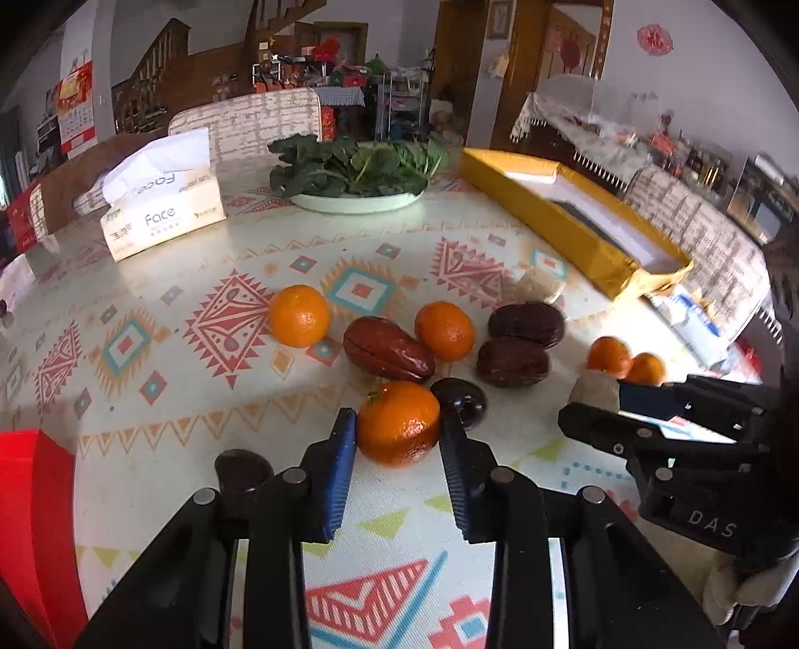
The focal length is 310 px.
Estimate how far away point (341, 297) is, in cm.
20.6
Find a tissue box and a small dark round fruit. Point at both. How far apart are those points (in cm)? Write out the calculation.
Tissue box: at (176, 203), depth: about 22.3 cm
Small dark round fruit: at (470, 402), depth: about 13.5 cm
Gap in the image plane: about 29.8 cm
Depth gap = 22.3 - 13.5 = 8.8 cm
Total distance = sqrt(gap in the image plane^2 + depth gap^2) = sqrt(29.8^2 + 8.8^2) = 31.1 cm
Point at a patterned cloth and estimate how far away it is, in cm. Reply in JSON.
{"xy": [148, 361], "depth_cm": 15.2}
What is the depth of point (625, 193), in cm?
52.3
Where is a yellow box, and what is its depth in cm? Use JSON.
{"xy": [603, 262], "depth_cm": 23.4}
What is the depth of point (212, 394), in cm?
14.5
